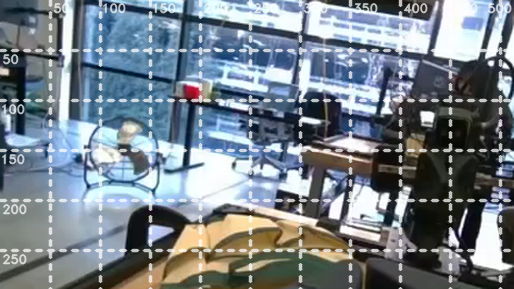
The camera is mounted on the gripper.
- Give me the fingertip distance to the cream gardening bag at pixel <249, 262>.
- 339mm
